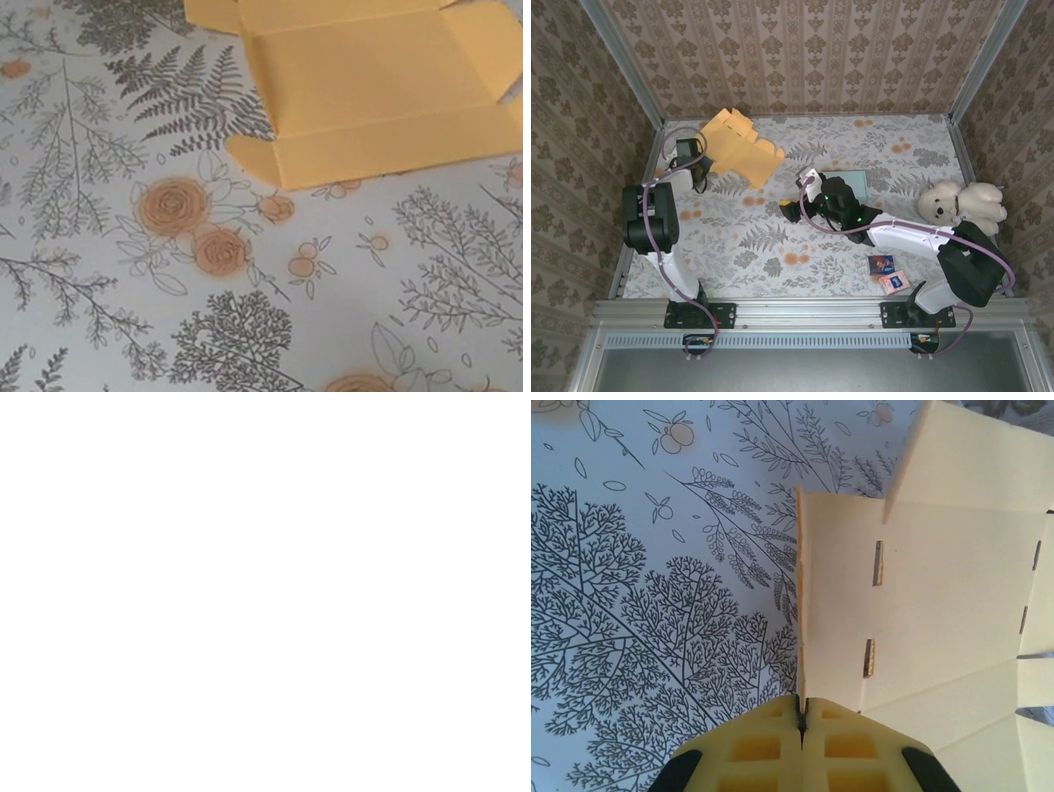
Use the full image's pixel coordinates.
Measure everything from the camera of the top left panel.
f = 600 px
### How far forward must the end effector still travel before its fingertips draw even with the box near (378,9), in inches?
14.4

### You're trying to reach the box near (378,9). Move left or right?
right

